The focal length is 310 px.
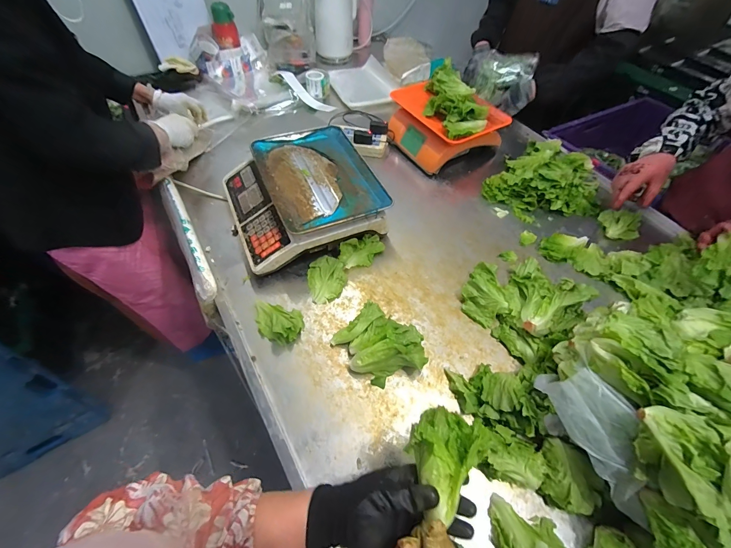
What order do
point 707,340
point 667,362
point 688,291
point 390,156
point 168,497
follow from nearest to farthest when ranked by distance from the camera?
point 168,497 → point 667,362 → point 707,340 → point 688,291 → point 390,156

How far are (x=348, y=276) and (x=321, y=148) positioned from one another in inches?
13.13

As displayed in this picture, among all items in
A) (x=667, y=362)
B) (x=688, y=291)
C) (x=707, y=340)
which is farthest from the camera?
(x=688, y=291)

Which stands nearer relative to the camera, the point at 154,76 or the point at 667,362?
the point at 667,362

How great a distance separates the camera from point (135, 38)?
0.96 meters

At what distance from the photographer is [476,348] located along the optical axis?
60.6 cm

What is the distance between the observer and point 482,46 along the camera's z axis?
101.8 cm

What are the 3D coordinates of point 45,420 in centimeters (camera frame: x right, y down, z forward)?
(-104.1, 47.7, 100.7)

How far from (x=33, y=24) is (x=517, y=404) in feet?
3.06

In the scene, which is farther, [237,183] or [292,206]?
[237,183]

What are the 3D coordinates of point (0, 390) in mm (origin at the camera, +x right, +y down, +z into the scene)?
(-1023, 328, 868)

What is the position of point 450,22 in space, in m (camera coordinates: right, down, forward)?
(0.381, -1.126, 1.387)

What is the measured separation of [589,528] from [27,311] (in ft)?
5.06

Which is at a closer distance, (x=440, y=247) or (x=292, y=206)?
(x=292, y=206)

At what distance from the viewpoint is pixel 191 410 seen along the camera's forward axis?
1213mm

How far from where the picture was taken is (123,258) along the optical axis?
71.4 cm

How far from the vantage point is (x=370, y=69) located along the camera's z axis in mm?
1149

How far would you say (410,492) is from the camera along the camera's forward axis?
332 mm

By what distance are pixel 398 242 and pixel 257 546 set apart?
1.916ft

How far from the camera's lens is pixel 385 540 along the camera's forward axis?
1.134 feet

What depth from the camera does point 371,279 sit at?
2.231 ft

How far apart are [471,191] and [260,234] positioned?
57.5 centimetres

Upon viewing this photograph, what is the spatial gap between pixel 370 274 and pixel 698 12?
1.70 metres
